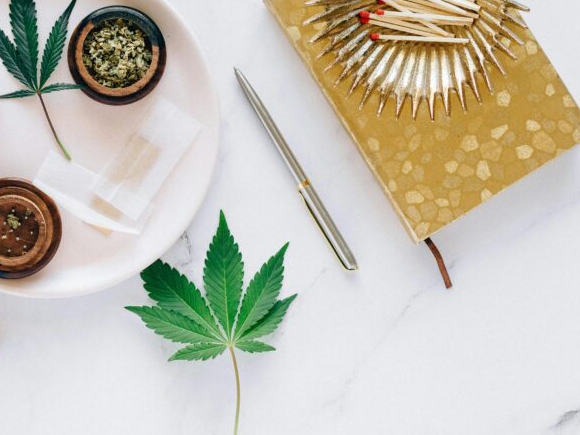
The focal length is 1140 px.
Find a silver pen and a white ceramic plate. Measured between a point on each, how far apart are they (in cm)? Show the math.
Silver pen: at (301, 178), depth ≈ 69.6 cm
White ceramic plate: at (32, 130), depth ≈ 68.6 cm
Offset in the image plane ≈ 16.5 cm
Depth offset = 69.6 - 68.6 = 1.0 cm
Total distance = √(offset in the image plane² + depth offset²) = √(16.5² + 1.0²) = 16.5 cm
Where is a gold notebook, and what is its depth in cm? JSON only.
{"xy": [455, 139], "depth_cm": 67.9}
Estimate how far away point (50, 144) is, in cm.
68.7
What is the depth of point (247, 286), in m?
0.704
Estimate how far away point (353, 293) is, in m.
0.713
